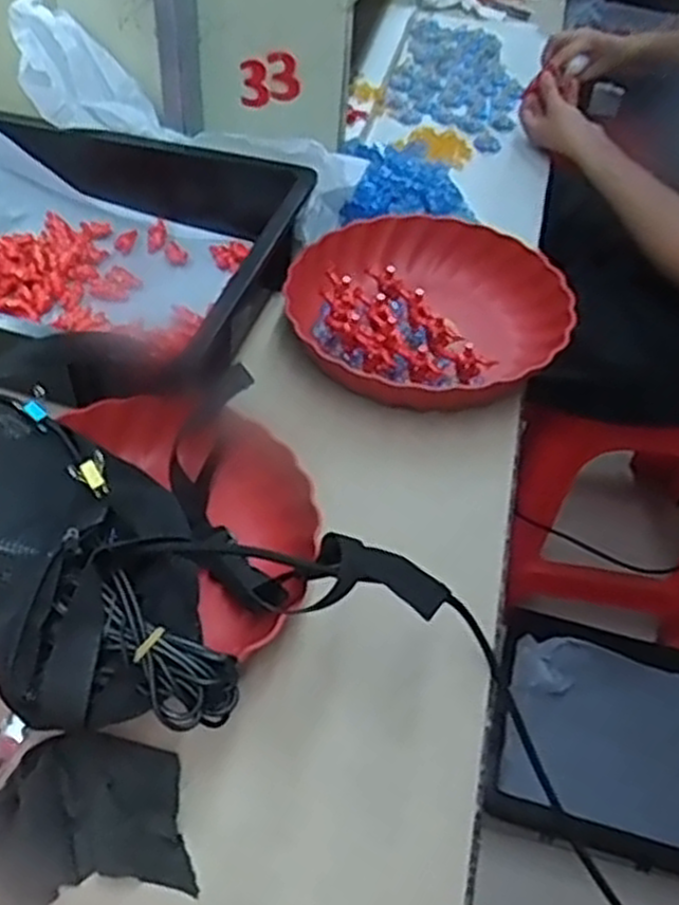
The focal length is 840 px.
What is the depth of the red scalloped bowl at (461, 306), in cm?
75.6
